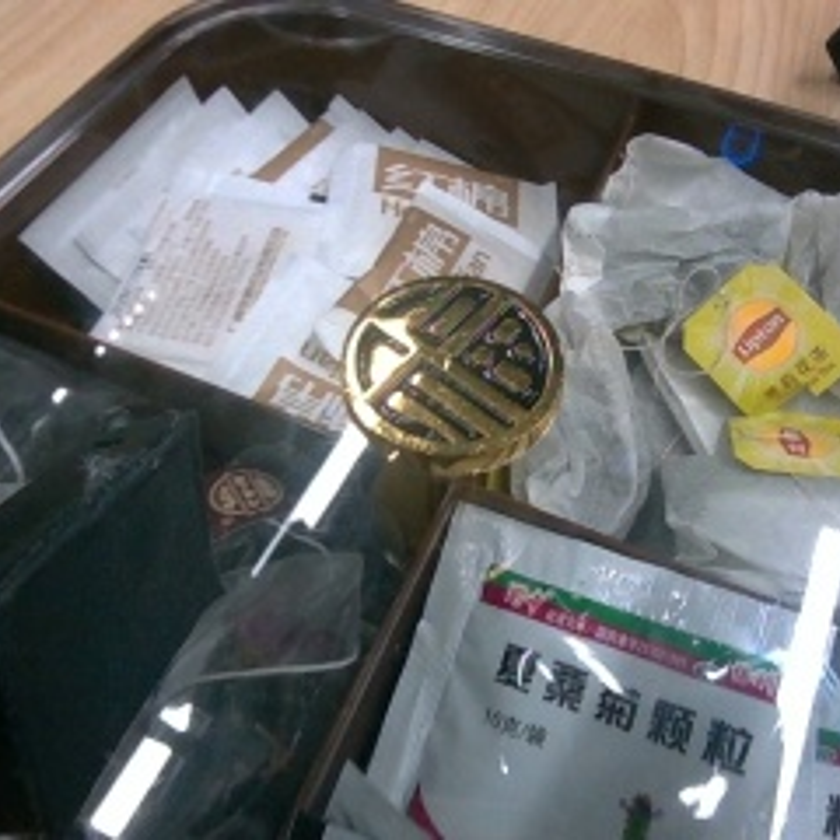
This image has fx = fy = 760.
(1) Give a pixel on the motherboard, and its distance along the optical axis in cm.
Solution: not visible
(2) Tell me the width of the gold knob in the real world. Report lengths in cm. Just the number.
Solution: 3.3
